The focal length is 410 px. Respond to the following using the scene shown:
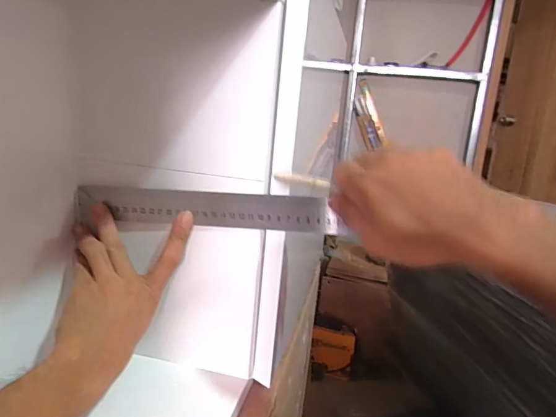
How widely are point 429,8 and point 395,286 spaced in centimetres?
138.8

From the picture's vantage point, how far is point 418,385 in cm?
121.8

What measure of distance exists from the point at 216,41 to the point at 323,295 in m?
1.361

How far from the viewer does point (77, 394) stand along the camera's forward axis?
32.8 centimetres

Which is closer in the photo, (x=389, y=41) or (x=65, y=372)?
(x=65, y=372)

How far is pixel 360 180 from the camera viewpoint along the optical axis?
0.318 meters

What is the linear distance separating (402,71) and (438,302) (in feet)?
4.573

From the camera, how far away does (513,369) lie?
0.707 meters

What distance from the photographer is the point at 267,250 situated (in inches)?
17.80

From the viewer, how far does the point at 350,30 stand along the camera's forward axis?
6.428 feet

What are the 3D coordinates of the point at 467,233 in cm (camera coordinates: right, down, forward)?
(12.4, 1.6, 27.2)

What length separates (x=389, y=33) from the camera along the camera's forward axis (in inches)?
77.57

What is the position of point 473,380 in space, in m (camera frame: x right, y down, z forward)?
(0.397, 0.349, 0.840)

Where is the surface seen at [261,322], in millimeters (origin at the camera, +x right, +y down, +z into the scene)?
(-19, 130, 476)

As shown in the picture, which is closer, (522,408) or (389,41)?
(522,408)

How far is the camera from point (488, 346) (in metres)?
0.772

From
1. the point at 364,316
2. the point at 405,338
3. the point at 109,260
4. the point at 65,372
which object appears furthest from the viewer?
the point at 364,316

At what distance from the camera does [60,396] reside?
31.7 cm

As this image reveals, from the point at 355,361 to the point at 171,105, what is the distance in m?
1.427

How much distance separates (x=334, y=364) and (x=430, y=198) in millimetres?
1461

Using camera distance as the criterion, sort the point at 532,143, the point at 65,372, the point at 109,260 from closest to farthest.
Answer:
the point at 65,372 → the point at 109,260 → the point at 532,143

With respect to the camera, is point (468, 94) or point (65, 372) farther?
point (468, 94)

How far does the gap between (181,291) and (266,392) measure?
0.157 meters
